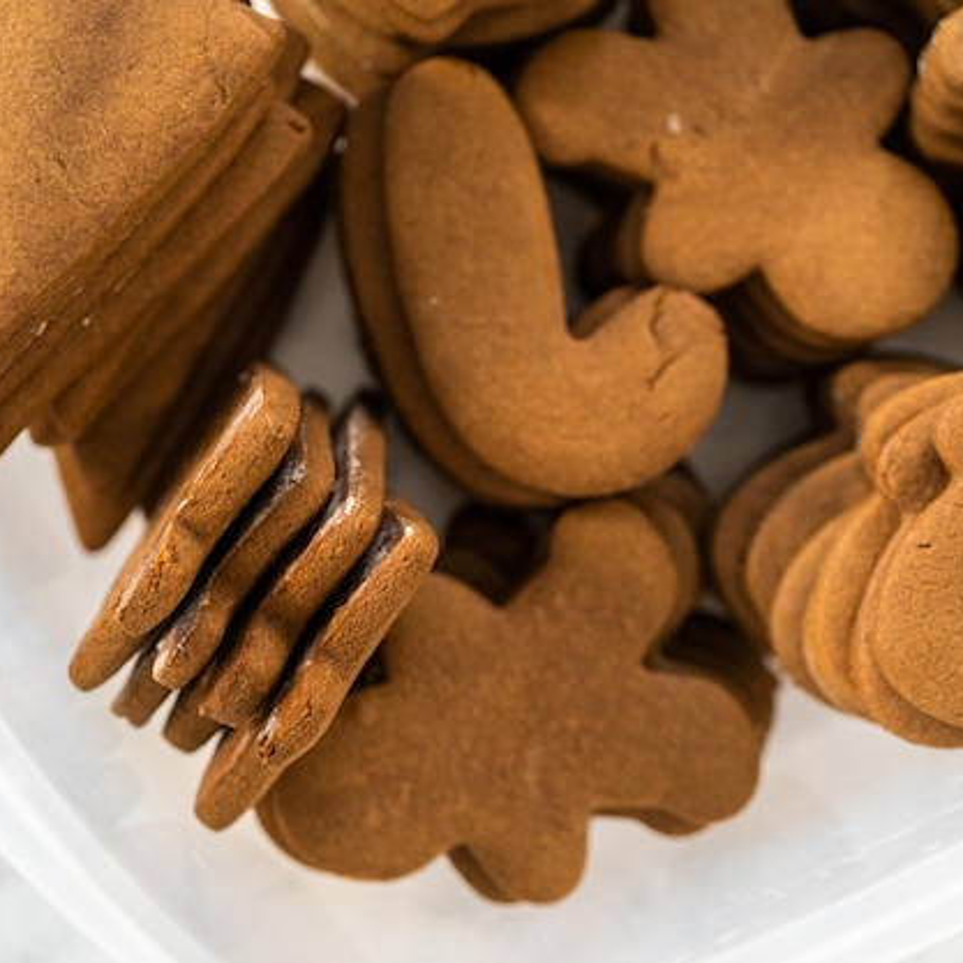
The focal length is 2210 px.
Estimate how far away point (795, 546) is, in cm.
37.7
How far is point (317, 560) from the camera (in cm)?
31.3
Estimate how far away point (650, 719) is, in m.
0.37
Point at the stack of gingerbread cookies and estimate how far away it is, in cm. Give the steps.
Location: (262, 583)
Endpoints: (202, 814), (354, 402)
Size in pixels = √((354 - 202)² + (814 - 402)²) = 439 px
Real size ≈ 6.3 cm
Depth = focal length × real size / size in pixels = 2210 × 6.3 / 439 = 31.7 cm
